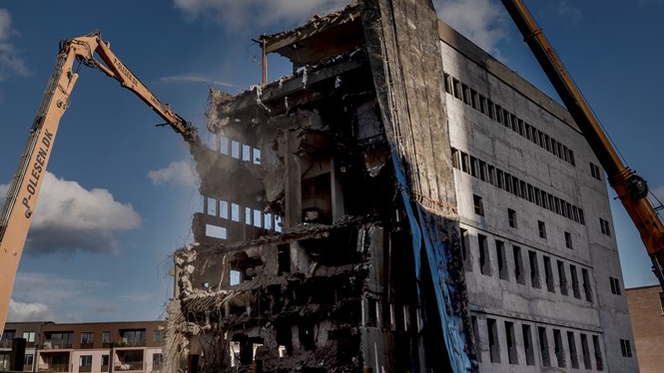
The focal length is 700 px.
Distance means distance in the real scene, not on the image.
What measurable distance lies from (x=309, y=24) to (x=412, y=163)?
507 inches

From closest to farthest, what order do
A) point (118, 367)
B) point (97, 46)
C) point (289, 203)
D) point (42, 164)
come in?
point (42, 164) → point (97, 46) → point (289, 203) → point (118, 367)

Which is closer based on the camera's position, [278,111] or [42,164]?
[42,164]

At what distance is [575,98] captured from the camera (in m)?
32.0

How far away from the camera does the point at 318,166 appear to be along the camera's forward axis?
3652cm

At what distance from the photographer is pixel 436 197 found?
1177 inches

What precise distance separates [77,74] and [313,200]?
13957 millimetres

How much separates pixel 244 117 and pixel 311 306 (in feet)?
41.3

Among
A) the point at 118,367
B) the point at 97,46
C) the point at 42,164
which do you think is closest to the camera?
the point at 42,164

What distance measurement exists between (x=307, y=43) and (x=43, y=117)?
57.7 ft

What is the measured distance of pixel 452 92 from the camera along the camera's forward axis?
3477 cm

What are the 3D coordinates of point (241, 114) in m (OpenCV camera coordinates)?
(-4.98, -3.97, 38.17)

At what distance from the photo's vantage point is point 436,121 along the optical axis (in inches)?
1260

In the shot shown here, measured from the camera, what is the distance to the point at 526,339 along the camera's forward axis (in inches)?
1379

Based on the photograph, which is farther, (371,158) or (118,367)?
(118,367)

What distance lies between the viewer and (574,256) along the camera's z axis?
41.8 metres

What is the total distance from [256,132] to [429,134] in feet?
36.5

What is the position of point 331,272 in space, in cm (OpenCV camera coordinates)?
(-5, 372, 3027)

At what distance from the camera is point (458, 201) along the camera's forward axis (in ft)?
106

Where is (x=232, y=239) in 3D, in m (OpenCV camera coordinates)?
(-5.53, 2.95, 38.62)

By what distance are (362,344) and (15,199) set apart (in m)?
13.9

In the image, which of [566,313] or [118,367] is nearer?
[566,313]

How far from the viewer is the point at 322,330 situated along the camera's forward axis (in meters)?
29.8
